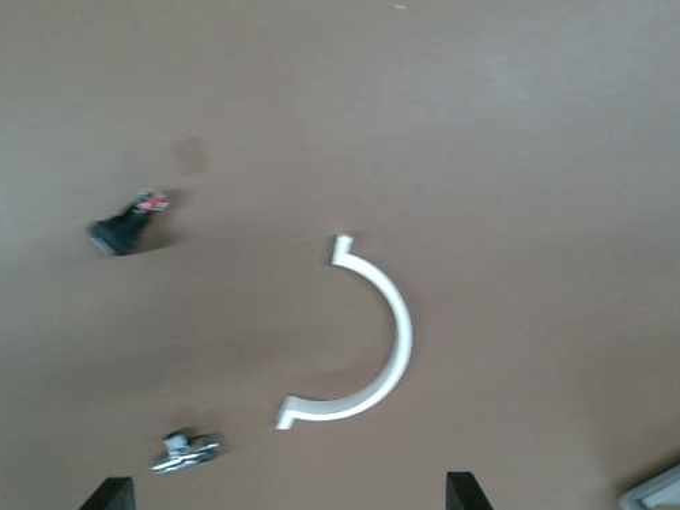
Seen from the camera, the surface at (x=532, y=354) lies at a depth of 50.8 cm.
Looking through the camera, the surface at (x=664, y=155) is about 47.9 cm away.
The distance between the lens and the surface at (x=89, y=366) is 49.0 cm.
